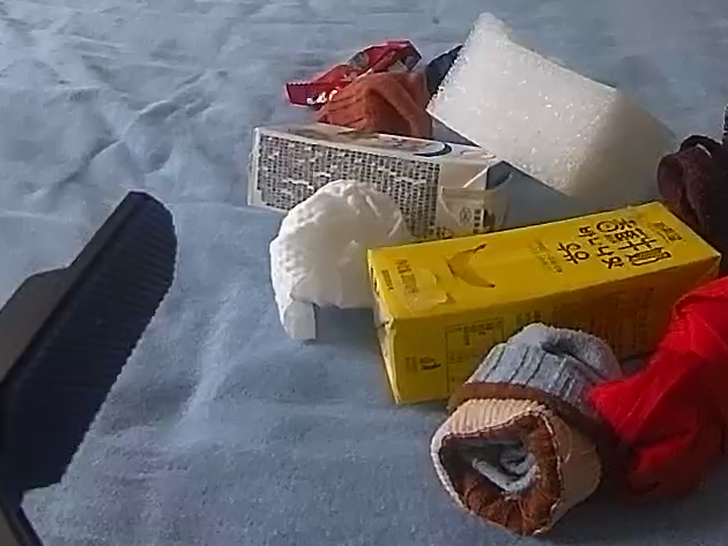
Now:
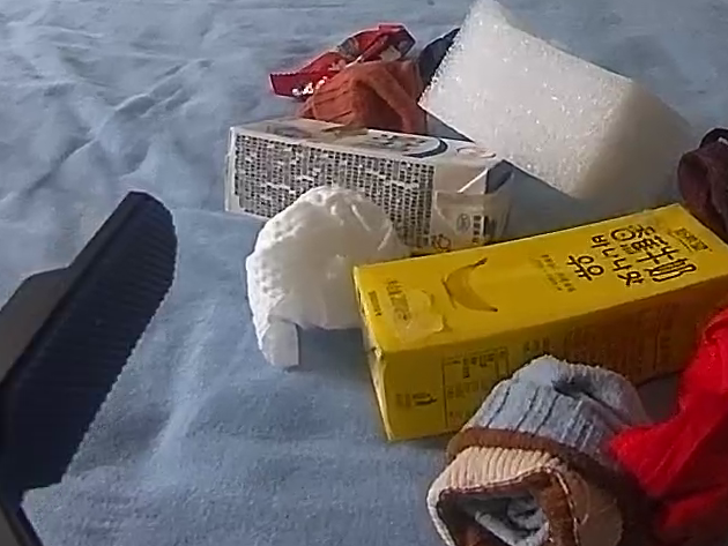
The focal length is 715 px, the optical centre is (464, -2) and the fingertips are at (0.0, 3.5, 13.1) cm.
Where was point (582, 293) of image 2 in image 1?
[569, 274]
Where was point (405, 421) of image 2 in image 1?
[411, 385]
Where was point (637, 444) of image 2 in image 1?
[611, 395]
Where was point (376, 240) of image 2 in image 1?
[387, 228]
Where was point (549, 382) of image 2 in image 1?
[538, 343]
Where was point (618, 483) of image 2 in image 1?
[597, 430]
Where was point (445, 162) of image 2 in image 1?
[450, 161]
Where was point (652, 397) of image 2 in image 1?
[631, 371]
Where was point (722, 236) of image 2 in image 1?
[696, 228]
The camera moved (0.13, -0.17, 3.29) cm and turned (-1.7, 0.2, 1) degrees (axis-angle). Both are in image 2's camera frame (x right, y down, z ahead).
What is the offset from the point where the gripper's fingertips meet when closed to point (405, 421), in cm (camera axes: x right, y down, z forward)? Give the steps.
In image 1: (411, 385)
Lens distortion: too large to triangulate
Depth ≈ 18.1 cm
Right of the camera ≈ -1.7 cm
Down from the camera ≈ 12.3 cm
From the fingertips = (right, down, depth) - fingertips = (-1.7, 12.3, 18.1) - (0.0, 3.5, 13.1) = (-1.7, 8.8, 5.0) cm
Would closing now pinch that exact spot? no
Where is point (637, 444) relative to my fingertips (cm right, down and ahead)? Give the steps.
In image 1: (611, 395)
Lens distortion: too large to triangulate
Depth ≈ 13.3 cm
Right of the camera ≈ 3.9 cm
Down from the camera ≈ 10.0 cm
From the fingertips = (right, down, depth) - fingertips = (3.9, 10.0, 13.3) - (0.0, 3.5, 13.1) = (3.9, 6.5, 0.2) cm
Would closing now pinch that exact spot? no
